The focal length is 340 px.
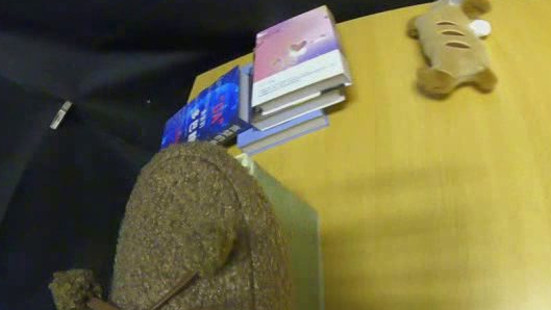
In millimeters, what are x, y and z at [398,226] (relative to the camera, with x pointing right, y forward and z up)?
(155, 399, -97)

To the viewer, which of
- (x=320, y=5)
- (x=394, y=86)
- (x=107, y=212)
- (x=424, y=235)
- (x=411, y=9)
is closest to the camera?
(x=424, y=235)

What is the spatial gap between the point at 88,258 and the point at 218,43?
33.73 inches

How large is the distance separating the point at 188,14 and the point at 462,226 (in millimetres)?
788

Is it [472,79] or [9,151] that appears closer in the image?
[472,79]

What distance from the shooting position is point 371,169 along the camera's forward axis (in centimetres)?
46.8

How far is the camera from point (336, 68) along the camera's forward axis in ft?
1.57

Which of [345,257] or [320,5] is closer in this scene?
[345,257]

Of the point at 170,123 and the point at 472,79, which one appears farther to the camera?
the point at 170,123

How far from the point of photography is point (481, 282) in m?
0.30

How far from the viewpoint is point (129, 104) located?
3.553 feet

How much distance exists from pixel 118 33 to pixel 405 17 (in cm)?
71.7

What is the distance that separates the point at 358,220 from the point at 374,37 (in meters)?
0.42

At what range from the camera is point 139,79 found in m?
0.99

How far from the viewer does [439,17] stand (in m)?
0.47

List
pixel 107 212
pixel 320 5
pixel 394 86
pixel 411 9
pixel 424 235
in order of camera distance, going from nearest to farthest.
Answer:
pixel 424 235, pixel 394 86, pixel 411 9, pixel 320 5, pixel 107 212

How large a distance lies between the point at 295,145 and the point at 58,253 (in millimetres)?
857

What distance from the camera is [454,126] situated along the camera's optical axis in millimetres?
429

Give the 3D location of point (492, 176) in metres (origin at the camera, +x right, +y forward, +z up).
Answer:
(0.266, 0.362, -0.016)

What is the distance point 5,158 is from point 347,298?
1.07m

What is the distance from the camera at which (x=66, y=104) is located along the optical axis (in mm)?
1021

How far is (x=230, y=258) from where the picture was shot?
12.5cm

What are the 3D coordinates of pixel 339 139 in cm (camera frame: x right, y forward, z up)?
(9.9, 53.1, 2.9)
